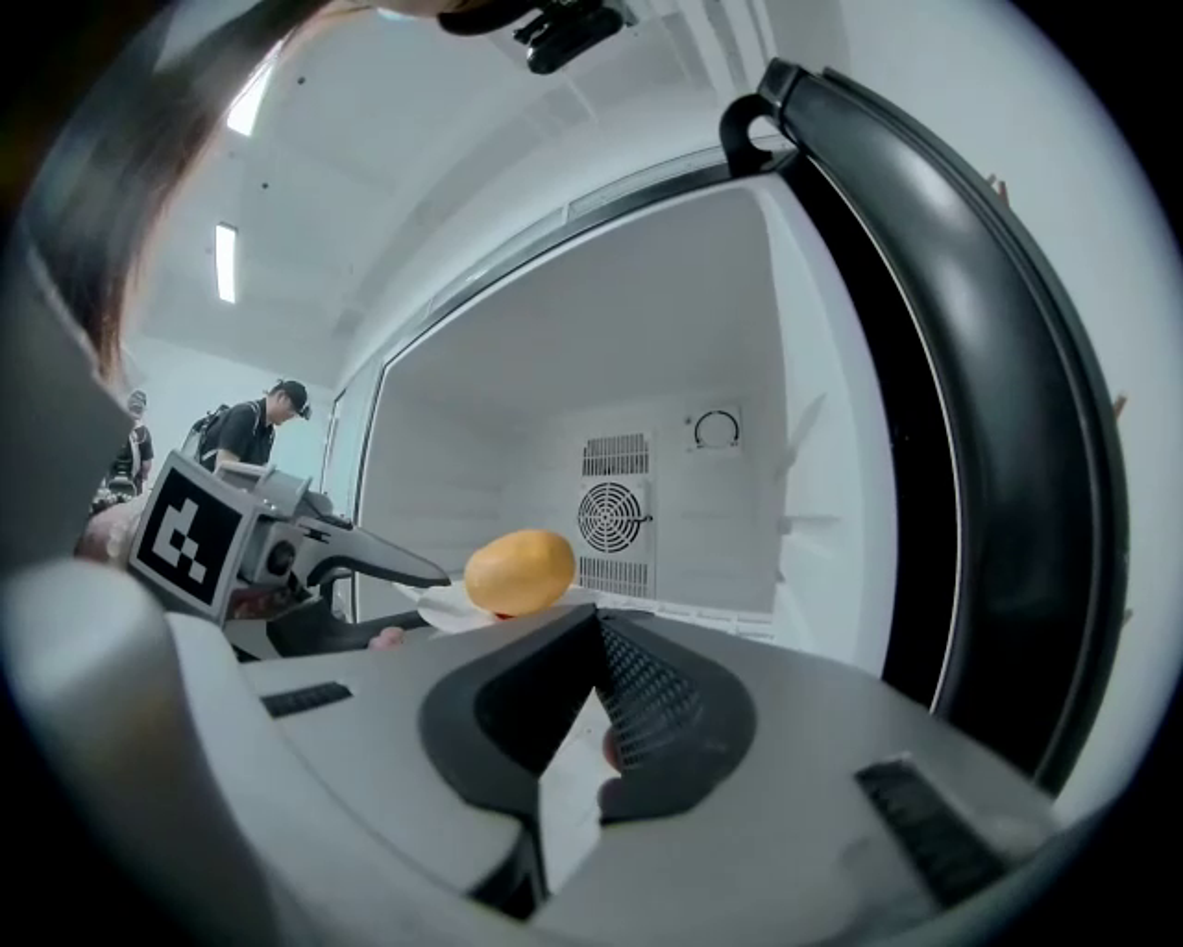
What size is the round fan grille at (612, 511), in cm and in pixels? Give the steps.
Actual size ~ 8.1 cm
Edge pixels: (594, 548), (625, 487)
Size in pixels = sqrt((625 - 594)**2 + (548 - 487)**2) = 68 px
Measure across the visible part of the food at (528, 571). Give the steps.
Actual size ~ 7.8 cm
Edge pixels: (465, 587), (573, 560)
Size in pixels = sqrt((573 - 465)**2 + (587 - 560)**2) = 111 px
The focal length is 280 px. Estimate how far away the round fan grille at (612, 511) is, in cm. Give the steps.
Depth = focal length * actual size / size in pixels = 280 * 8.1 / 68 = 33.4 cm
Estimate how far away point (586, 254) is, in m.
0.133
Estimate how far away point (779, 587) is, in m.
0.178
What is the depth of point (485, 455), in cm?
36.8
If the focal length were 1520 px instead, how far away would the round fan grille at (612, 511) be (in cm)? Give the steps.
Depth = focal length * actual size / size in pixels = 1520 * 8.1 / 68 = 181.1 cm
